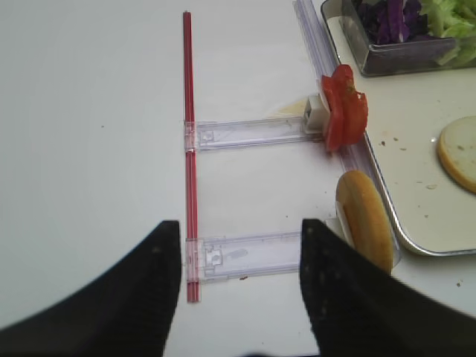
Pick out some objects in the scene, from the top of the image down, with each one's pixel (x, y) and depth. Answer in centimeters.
1. purple cabbage: [386, 21], 46.9 cm
2. clear plastic container: [372, 59], 43.6 cm
3. red tomato slice: [355, 108], 35.2 cm
4. red tomato slice: [333, 134], 35.3 cm
5. round flat bread: [457, 142], 37.6 cm
6. round flat bread: [364, 209], 26.5 cm
7. metal tray: [431, 214], 35.0 cm
8. red strip: [193, 292], 31.7 cm

